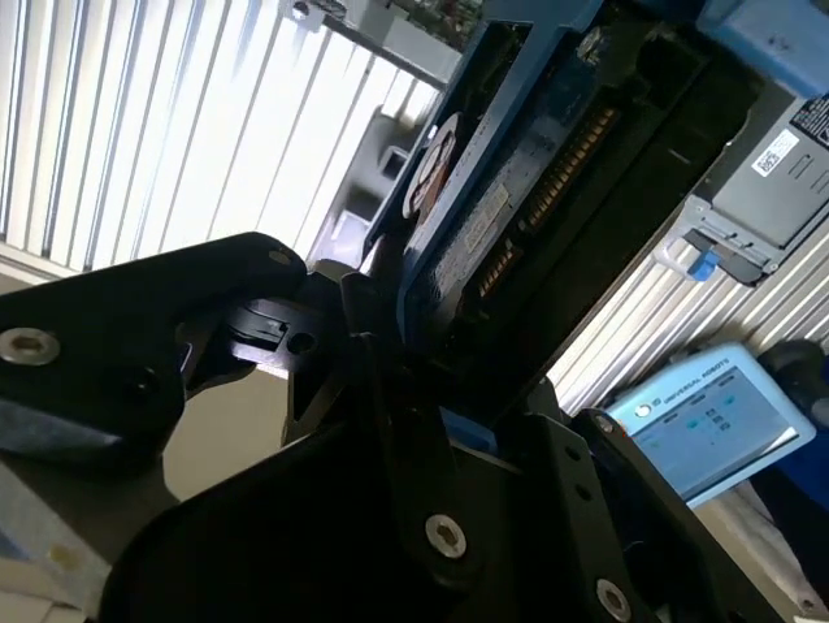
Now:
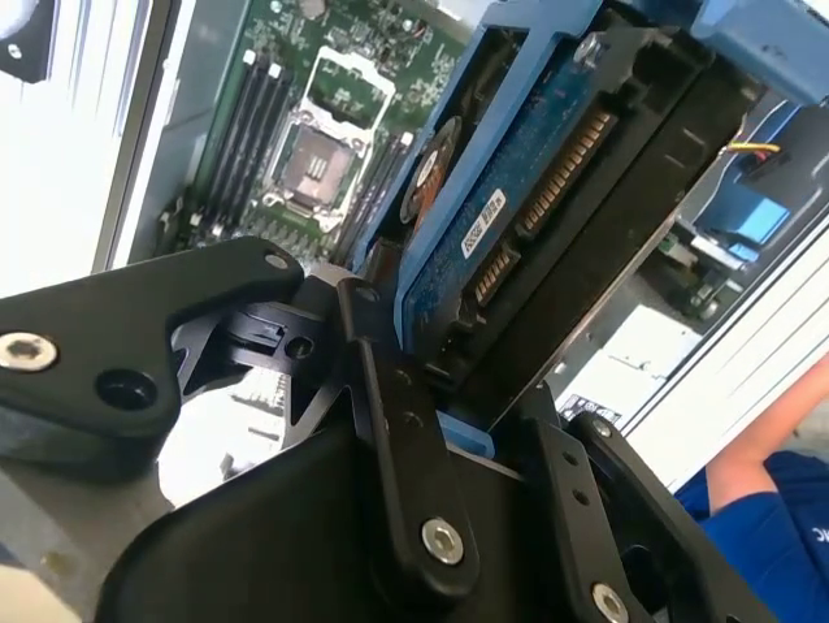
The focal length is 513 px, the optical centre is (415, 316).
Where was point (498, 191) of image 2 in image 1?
moved
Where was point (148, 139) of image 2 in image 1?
out of view
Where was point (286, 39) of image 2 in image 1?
out of view
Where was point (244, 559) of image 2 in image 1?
on the gripper
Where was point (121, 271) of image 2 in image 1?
on the gripper
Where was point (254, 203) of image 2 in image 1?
out of view
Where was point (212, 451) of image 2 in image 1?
hidden
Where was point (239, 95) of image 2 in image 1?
out of view
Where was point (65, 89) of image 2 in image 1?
out of view
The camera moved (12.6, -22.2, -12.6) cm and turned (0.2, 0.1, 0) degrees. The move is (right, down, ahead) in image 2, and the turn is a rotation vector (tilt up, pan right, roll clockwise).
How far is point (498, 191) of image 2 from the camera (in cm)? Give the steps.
In image 1: it moved, so can't triangulate
Estimated depth ≈ 10.3 cm
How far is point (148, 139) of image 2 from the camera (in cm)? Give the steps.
In image 1: out of view, so can't triangulate
Estimated depth ≈ 29.6 cm
